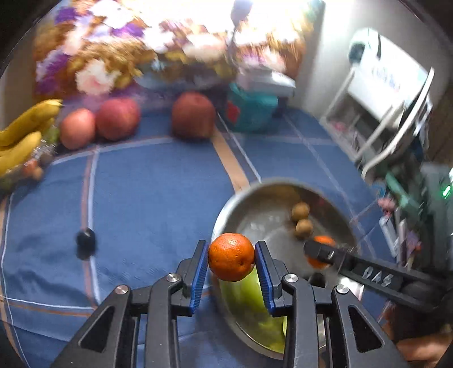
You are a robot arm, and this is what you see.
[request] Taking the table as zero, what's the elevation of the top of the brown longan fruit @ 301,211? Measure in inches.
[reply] 0.8 inches
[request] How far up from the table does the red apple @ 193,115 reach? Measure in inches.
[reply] 2.5 inches
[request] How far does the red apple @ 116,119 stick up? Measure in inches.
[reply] 2.1 inches
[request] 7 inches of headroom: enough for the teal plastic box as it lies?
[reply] yes
